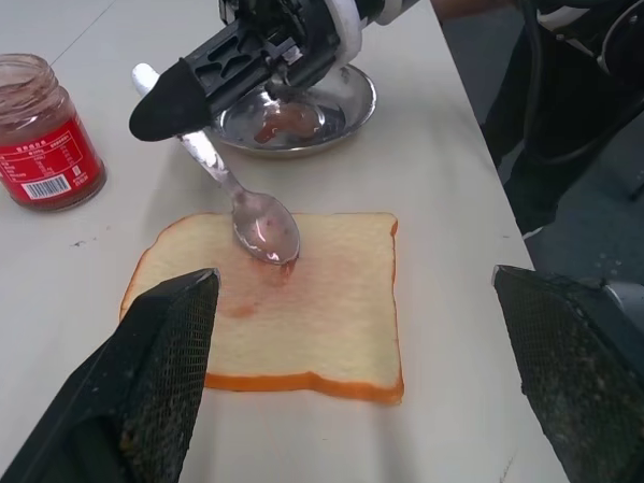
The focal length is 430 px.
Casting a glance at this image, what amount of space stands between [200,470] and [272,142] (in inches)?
8.71

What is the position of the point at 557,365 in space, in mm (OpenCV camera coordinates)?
(42, 22, 75)

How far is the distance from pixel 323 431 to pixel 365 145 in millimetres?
204

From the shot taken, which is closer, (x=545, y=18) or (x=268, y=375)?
(x=268, y=375)

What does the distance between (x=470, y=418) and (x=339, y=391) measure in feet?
0.187

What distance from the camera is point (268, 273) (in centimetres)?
22.0

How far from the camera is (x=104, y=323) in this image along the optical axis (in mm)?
213

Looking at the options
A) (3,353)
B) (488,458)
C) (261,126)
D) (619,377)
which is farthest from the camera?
(261,126)

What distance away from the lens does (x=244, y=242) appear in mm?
224

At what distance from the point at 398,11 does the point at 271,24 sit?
0.221 feet

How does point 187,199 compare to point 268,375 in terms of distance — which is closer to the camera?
point 268,375

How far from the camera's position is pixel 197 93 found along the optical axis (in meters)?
0.193

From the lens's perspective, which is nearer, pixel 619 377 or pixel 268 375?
pixel 619 377

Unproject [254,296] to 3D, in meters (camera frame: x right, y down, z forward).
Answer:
(-0.034, 0.027, 0.211)

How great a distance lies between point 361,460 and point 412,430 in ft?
0.081

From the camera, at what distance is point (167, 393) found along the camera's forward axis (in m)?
0.069

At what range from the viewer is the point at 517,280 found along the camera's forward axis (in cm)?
9.0

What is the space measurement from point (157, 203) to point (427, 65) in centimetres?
27.7

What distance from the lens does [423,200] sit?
10.71 inches

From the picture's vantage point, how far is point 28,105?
0.226 metres

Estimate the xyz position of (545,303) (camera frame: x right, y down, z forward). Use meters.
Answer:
(0.042, 0.012, 0.079)

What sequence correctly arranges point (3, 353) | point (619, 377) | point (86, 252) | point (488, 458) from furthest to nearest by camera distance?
1. point (86, 252)
2. point (3, 353)
3. point (488, 458)
4. point (619, 377)

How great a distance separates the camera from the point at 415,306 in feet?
0.718
